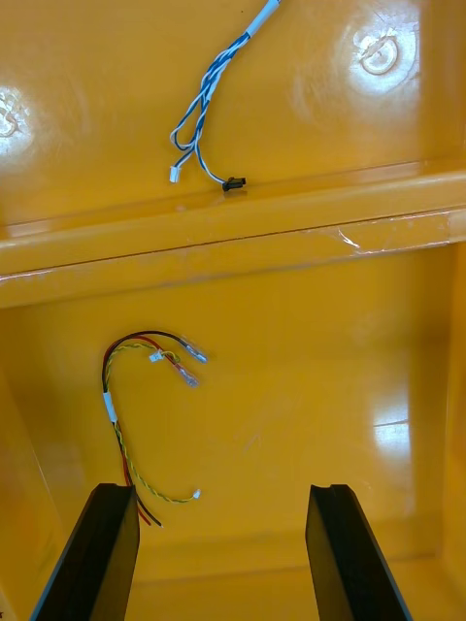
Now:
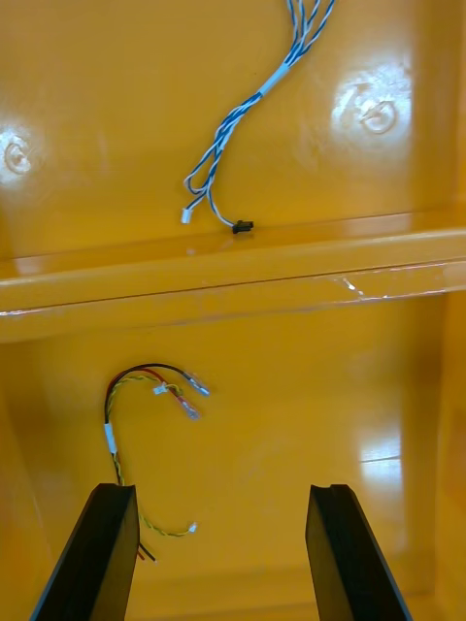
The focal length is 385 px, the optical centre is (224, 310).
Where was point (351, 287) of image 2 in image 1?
[347, 240]
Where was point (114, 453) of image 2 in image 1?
[114, 422]
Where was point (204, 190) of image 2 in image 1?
[192, 146]
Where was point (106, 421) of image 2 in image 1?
[104, 390]
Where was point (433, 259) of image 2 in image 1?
[436, 207]
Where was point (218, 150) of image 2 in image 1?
[205, 101]
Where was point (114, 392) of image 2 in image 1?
[110, 361]
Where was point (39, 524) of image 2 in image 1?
[45, 491]
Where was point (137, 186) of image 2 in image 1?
[122, 145]
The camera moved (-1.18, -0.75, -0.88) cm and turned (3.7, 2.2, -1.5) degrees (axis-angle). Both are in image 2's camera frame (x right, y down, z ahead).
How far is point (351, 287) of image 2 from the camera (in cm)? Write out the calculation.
In image 1: (347, 240)
Lens distortion: small
Corrected for the turn = (347, 240) rotated by (-3.7, -2.2, 1.5) degrees = (331, 269)
Disparity in x = 331 - 351 = -20 px
Pixels from centre = 331 - 224 = 107 px
Depth = (focal length * move right - pixels from centre * move ahead) / disparity = (385 * (-1.18) - 107 * (-0.88)) / (-20) = (-454.3 - (-94.16)) / (-20) = -360.14 / (-20) = 18.0 cm
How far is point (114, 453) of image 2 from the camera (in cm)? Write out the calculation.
In image 1: (114, 422)
Lens distortion: small
Corrected for the turn = (114, 422) rotated by (-3.7, -2.2, 1.5) degrees = (92, 448)
Disparity in x = 92 - 114 = -22 px
Pixels from centre = 92 - 224 = -132 px
Depth = (focal length * move right - pixels from centre * move ahead) / disparity = (385 * (-1.18) - (-132) * (-0.88)) / (-22) = (-454.3 - 116.16) / (-22) = -570.46 / (-22) = 25.9 cm
